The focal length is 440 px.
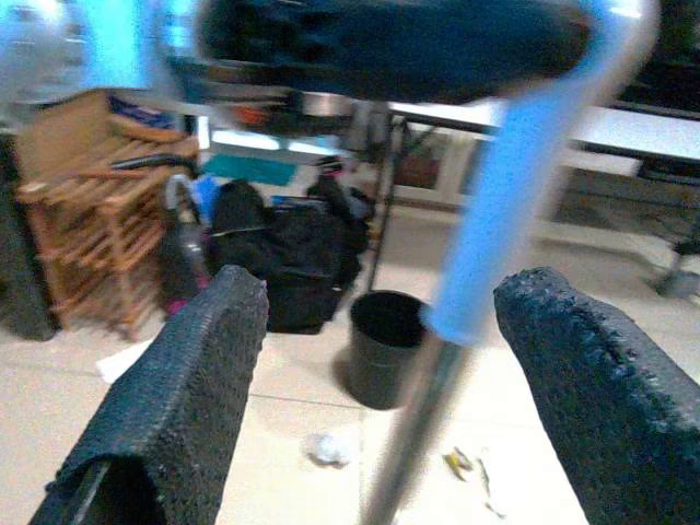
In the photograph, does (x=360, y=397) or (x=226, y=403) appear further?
(x=360, y=397)

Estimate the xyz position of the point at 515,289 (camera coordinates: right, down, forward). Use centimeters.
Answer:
(3.8, 0.7, 10.3)

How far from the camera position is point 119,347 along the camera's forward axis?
119.2cm

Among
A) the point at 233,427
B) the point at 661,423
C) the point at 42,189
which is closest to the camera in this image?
the point at 661,423

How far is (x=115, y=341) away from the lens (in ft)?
3.96

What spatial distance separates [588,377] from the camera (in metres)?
0.07

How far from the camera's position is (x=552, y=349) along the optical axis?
0.08 m

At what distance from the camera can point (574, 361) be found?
74 millimetres

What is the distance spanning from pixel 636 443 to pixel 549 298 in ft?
0.10

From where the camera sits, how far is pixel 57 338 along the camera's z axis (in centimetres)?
119.8

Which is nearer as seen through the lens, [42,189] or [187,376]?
[187,376]

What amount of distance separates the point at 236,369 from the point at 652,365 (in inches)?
2.63

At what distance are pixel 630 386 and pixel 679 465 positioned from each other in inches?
0.41

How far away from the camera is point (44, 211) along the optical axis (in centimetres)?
107.4

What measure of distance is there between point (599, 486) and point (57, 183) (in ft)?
4.20

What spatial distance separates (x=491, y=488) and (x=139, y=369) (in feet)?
3.62

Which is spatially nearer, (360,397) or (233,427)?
(233,427)

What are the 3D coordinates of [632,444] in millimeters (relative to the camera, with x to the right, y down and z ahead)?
(39, 25, 61)

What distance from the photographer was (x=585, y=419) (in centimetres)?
7.1

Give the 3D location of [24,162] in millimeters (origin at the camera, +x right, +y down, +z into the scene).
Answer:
(-756, -230, 1026)

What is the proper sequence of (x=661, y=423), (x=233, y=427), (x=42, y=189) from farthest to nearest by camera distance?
(x=42, y=189) → (x=233, y=427) → (x=661, y=423)

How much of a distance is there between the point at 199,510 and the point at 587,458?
60 millimetres

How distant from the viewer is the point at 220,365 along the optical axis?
0.239ft
